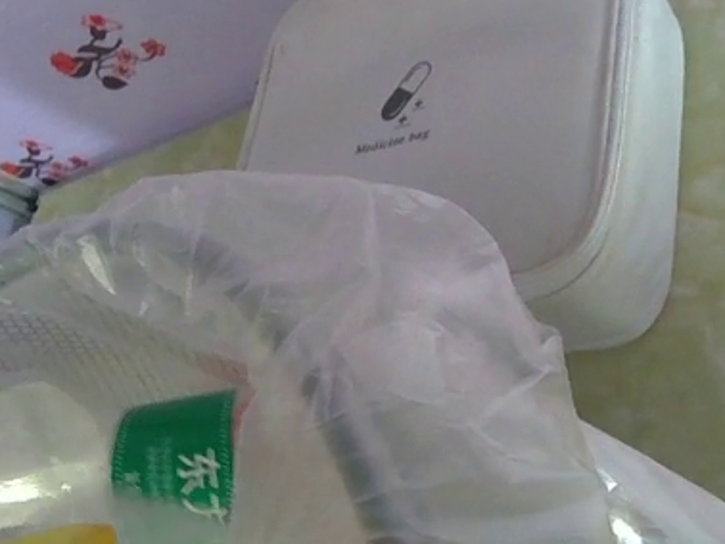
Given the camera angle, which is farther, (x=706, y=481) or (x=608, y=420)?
(x=608, y=420)

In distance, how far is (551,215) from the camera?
1.061 feet

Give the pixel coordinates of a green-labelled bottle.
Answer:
(173, 466)

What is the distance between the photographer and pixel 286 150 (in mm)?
461

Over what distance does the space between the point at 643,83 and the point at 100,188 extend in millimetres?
608

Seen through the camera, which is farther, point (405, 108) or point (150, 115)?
point (150, 115)

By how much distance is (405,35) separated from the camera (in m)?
0.43

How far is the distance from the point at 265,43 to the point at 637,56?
37.2cm

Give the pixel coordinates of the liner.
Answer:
[403, 355]

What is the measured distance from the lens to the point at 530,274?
0.32 metres

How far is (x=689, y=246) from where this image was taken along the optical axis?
37.1 cm

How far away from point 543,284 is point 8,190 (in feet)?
2.52

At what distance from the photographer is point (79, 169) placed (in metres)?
0.87

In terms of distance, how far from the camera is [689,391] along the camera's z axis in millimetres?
346

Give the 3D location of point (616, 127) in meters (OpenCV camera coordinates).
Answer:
(0.112, -0.064, 0.319)

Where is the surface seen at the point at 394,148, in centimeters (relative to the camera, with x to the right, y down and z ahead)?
(1.8, -6.7, 40.2)

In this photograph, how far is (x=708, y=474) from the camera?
0.33 metres

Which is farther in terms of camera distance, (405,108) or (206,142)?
(206,142)

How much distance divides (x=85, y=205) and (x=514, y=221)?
0.59 metres
